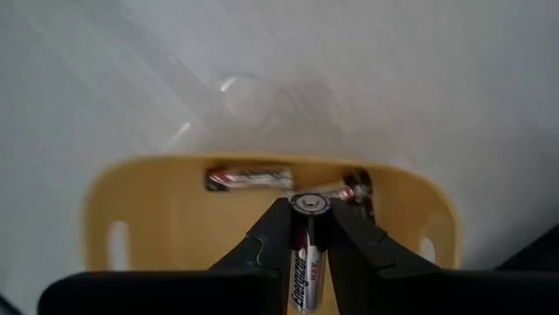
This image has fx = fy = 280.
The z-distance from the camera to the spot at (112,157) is 18.5 centimetres.
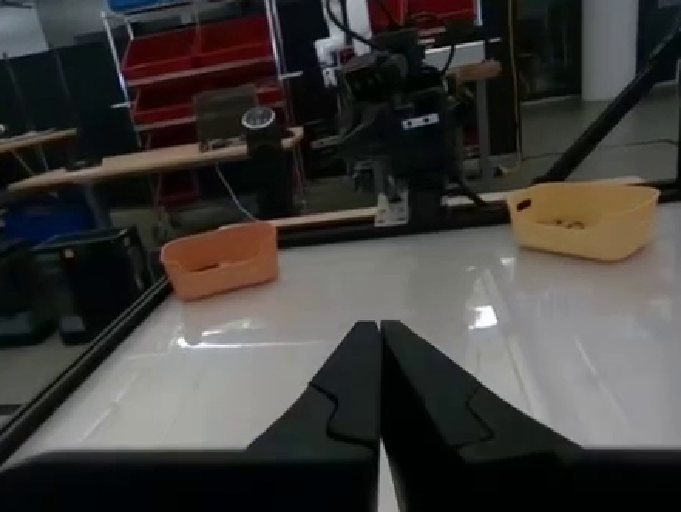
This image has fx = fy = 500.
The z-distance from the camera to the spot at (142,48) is 366.9 centimetres.
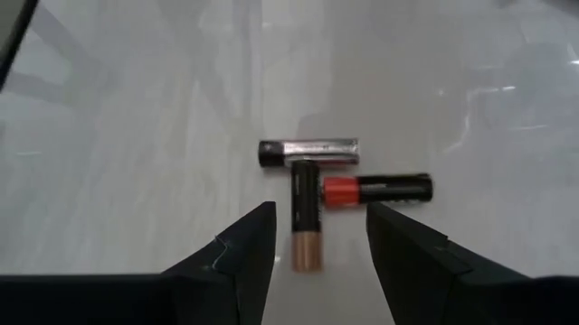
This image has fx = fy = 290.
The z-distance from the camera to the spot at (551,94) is 15.1 centimetres.
